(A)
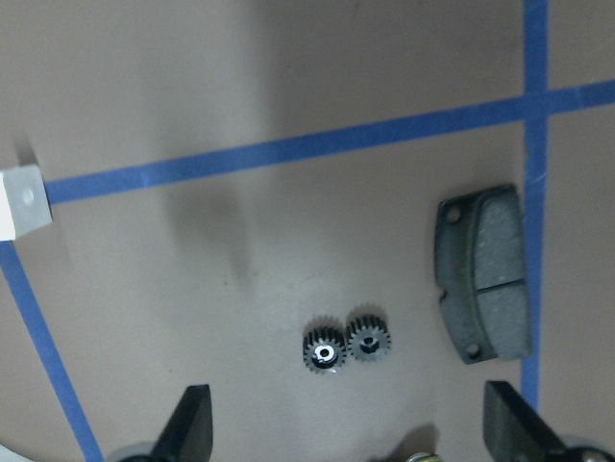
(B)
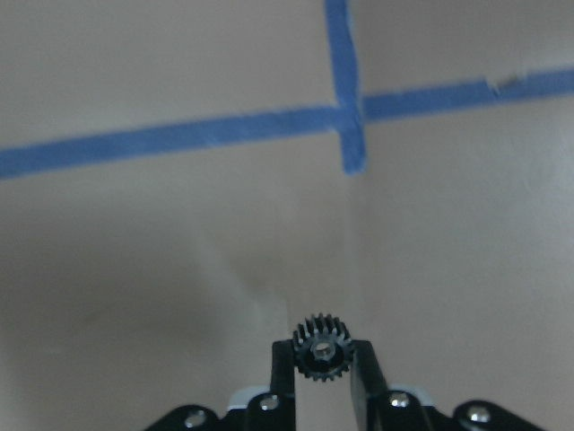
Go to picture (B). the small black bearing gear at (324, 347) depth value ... 15 cm.
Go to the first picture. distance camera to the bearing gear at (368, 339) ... 22 cm.
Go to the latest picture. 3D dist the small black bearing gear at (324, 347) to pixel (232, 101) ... 9 cm.
